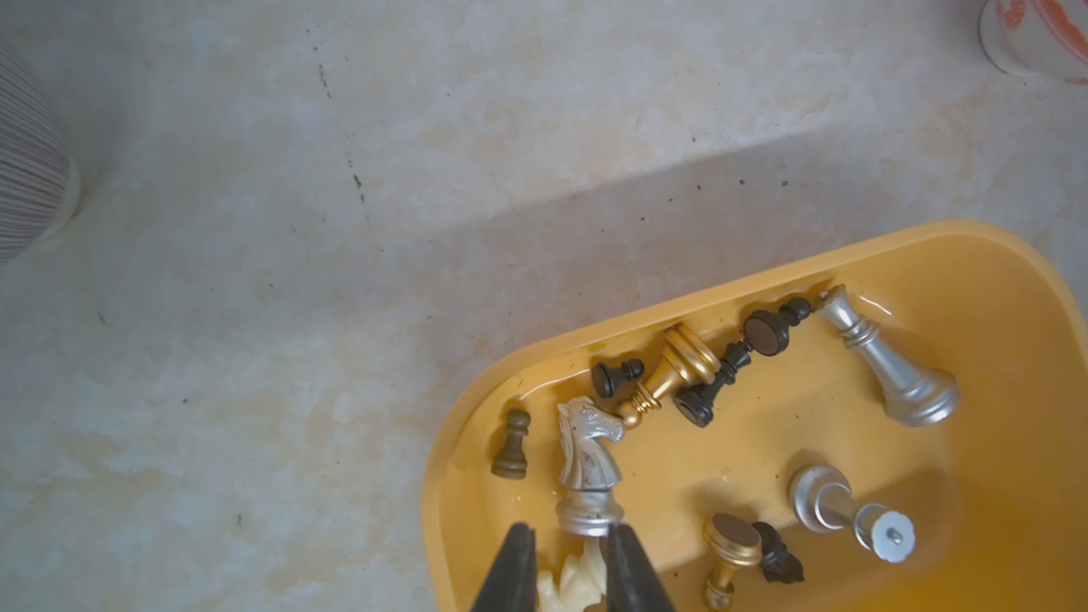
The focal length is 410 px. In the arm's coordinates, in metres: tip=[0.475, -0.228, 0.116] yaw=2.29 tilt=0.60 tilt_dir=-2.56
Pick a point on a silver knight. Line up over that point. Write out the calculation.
Silver knight: pixel (589, 450)
Going straight down, the gripper lands at: (536, 441)
Offset right in the picture: about 0.022 m
Offset up in the picture: about -0.001 m
Picture right, in the arm's axes = (cos(yaw), sin(yaw)) = (cos(2.29), sin(2.29)) = (-0.659, 0.752)
Picture up, in the arm's axes = (-sin(yaw), cos(yaw)) = (-0.752, -0.659)
Move = offset right * picture right + offset up * picture up = 0.022 * (-0.659, 0.752) + (-0.001) * (-0.752, -0.659) = (-0.014, 0.017) m
Target = tip + move = (0.475, -0.228) + (-0.014, 0.017) = (0.461, -0.211) m
Distance to move = sqrt((-0.014)^2 + 0.017^2) = 0.022 m
Lined up before the move (within 0.02 m)? 0.022 >= 0.02, so no
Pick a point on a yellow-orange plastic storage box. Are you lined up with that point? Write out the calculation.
Yellow-orange plastic storage box: pixel (1030, 490)
Going straight down, the gripper lands at: (536, 441)
Offset right in the picture: about 0.205 m
Offset up in the picture: about -0.016 m
Picture right, in the arm's axes = (cos(yaw), sin(yaw)) = (cos(2.29), sin(2.29)) = (-0.659, 0.752)
Picture up, in the arm's axes = (-sin(yaw), cos(yaw)) = (-0.752, -0.659)
Move = offset right * picture right + offset up * picture up = 0.205 * (-0.659, 0.752) + (-0.016) * (-0.752, -0.659) = (-0.123, 0.165) m
Target = tip + move = (0.475, -0.228) + (-0.123, 0.165) = (0.352, -0.063) m
Distance to move = sqrt((-0.123)^2 + 0.165^2) = 0.206 m
Lined up (within 0.02 m)? 0.206 >= 0.02, so no
